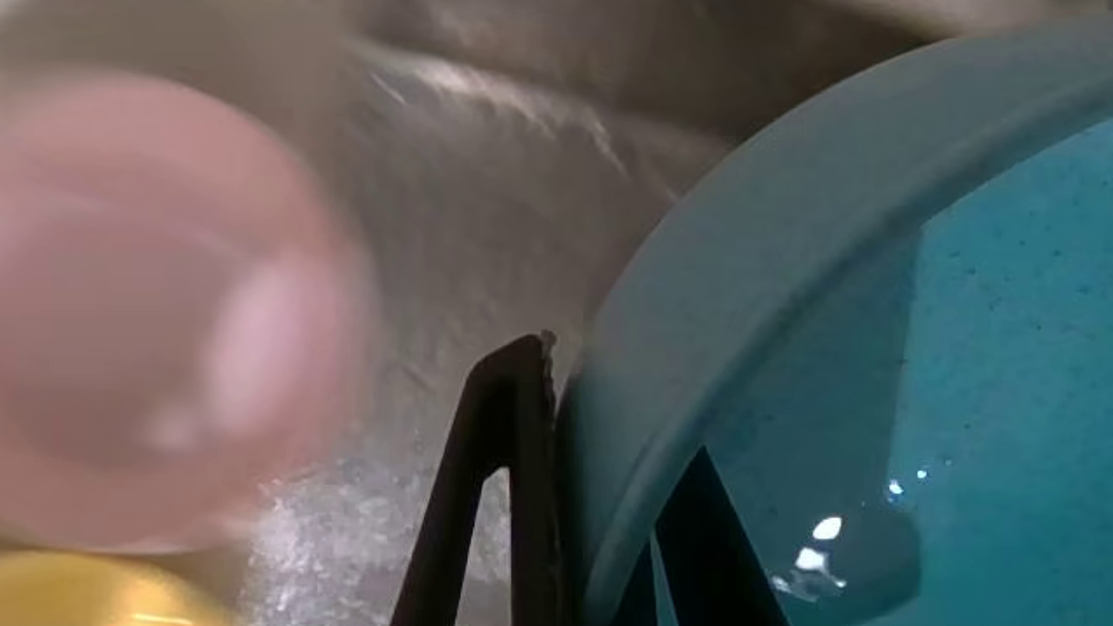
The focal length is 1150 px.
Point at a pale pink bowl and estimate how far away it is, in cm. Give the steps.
Pixel: (129, 264)
Edge pixels: (99, 548), (154, 78)
Size in pixels = √((154 - 99)² + (548 - 78)²) = 473 px
True size ≈ 13.3 cm
Distance from the camera = focal length × true size / size in pixels = 1150 × 13.3 / 473 = 32.3 cm
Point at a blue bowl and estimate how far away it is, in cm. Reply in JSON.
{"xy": [1082, 325], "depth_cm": 15.8}
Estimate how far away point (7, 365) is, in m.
0.34
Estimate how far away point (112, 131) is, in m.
0.33
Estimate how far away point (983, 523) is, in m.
0.17
